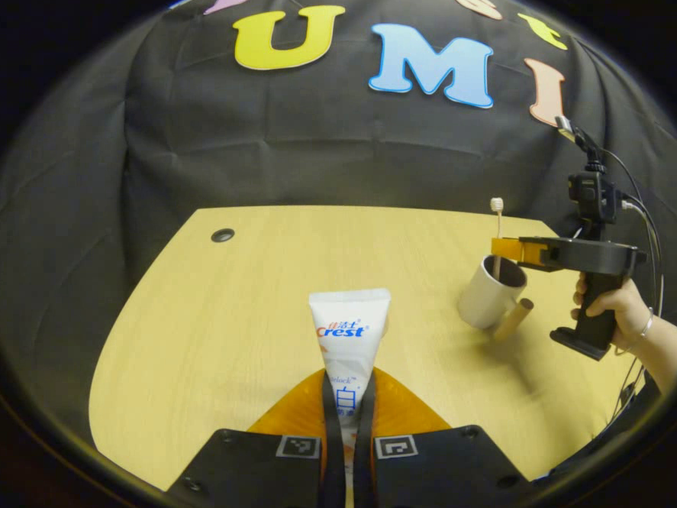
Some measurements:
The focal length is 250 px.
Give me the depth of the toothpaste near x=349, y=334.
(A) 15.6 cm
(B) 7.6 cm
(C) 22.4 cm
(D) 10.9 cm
D
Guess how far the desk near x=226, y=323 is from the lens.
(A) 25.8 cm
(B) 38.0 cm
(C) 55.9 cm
B
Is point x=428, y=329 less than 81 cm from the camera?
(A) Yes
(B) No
A
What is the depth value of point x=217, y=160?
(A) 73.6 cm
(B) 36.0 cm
A
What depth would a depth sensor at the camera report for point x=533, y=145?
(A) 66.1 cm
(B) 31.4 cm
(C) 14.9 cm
A
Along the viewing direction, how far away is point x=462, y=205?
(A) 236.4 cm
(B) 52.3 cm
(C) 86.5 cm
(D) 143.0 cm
C
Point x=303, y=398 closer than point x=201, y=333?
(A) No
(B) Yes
B
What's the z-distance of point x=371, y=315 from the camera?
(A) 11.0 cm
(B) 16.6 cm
A
